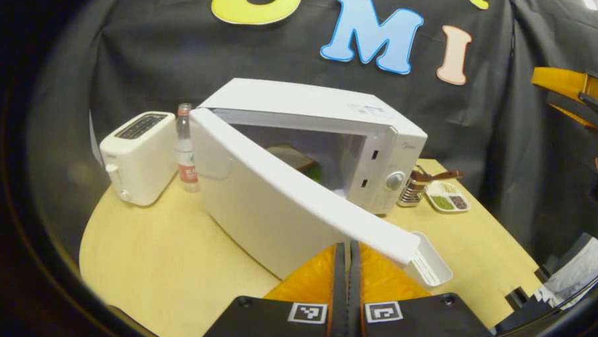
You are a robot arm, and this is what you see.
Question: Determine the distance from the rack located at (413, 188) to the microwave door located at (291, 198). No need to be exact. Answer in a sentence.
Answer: From the rack located at (413, 188) to the microwave door located at (291, 198) it is 47 centimetres.

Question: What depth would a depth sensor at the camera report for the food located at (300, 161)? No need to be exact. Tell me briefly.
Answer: The food located at (300, 161) sits 56 centimetres from the camera.

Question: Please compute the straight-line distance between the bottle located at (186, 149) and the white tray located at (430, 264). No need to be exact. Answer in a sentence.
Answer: Taking depth into account, the bottle located at (186, 149) and the white tray located at (430, 264) are 62 centimetres apart.

